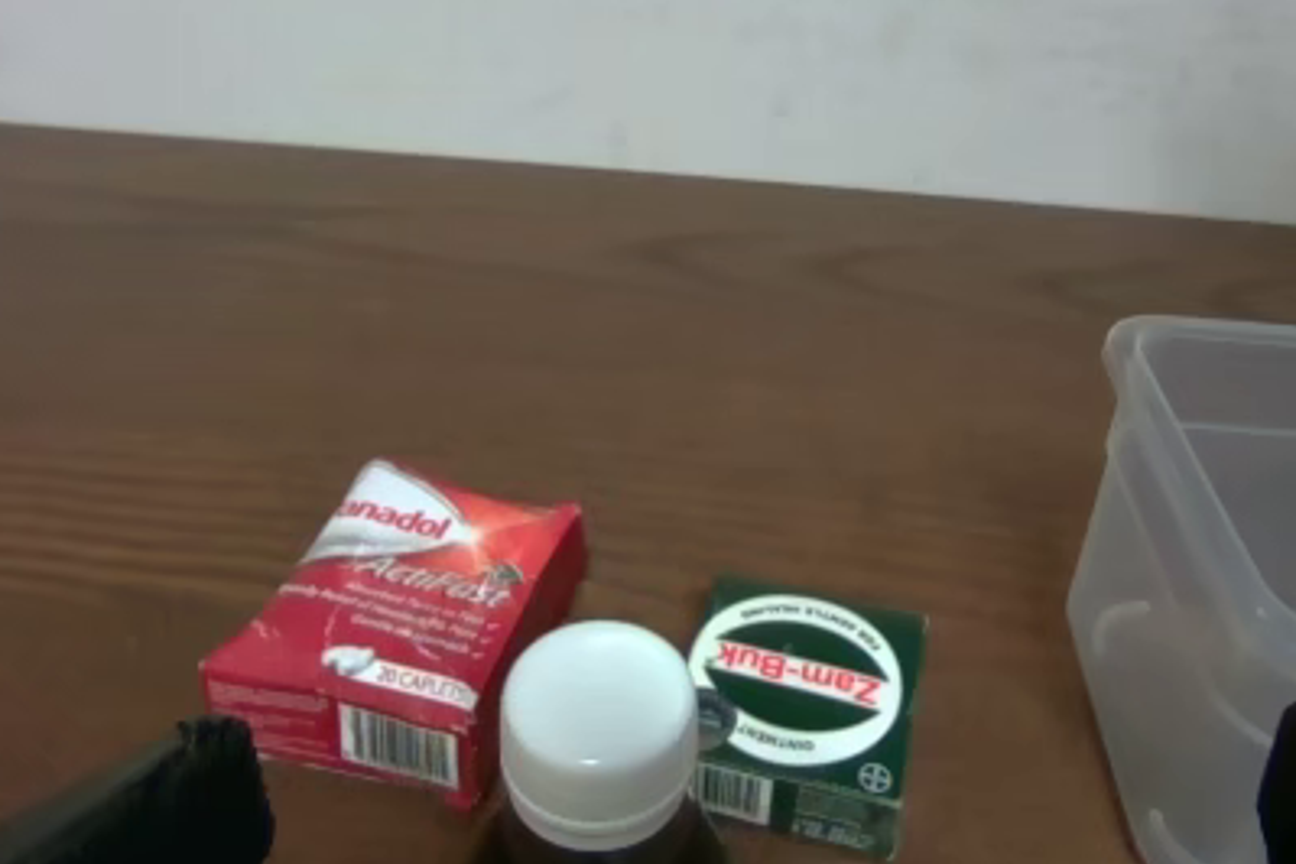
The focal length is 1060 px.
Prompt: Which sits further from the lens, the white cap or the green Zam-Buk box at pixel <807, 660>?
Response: green Zam-Buk box

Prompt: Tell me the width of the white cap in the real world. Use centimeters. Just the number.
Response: 2.9

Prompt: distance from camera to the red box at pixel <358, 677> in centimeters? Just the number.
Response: 25.4

